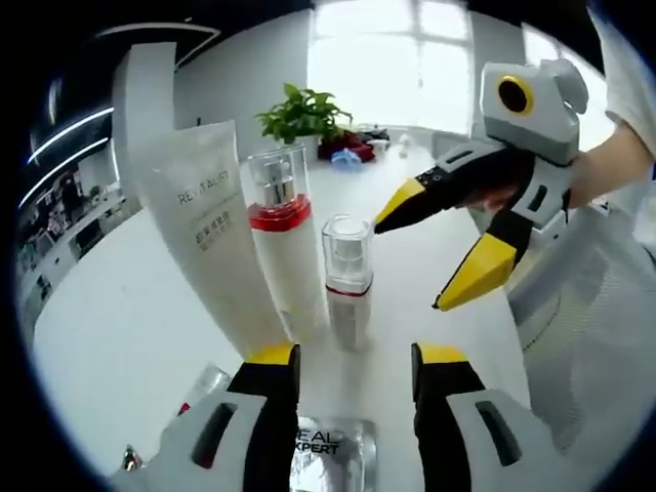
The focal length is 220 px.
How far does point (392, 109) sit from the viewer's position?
5.732 ft

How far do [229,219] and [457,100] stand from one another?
7.600 feet

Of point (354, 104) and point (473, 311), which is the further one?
point (354, 104)

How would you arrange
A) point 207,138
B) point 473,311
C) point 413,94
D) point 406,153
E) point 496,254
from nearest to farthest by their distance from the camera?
point 207,138
point 496,254
point 473,311
point 406,153
point 413,94

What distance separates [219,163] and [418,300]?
22.9 centimetres

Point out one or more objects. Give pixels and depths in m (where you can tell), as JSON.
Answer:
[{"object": "white tube", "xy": [210, 240], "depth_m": 0.081}, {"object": "silver packet", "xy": [330, 459]}, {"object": "white table", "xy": [123, 318]}, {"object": "red collar", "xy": [281, 215], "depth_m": 0.125}, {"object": "small clear-capped bottle", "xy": [347, 280]}]

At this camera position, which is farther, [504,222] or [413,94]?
[413,94]

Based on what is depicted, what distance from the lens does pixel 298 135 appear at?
2.487 feet

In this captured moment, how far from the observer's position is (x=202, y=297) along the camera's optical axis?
86 mm

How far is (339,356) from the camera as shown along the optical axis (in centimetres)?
18.1

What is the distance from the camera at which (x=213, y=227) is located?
0.270 feet

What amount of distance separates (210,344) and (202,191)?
18.2 centimetres

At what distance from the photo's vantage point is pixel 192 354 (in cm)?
16.5

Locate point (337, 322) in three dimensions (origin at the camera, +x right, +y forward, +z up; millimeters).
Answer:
(-8, 153, -51)

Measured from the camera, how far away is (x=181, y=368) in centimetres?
14.8

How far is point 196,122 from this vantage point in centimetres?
201.2

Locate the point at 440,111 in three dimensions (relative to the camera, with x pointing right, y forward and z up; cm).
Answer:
(87.9, 163.8, 136.9)

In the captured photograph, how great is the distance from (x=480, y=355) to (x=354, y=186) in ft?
1.703
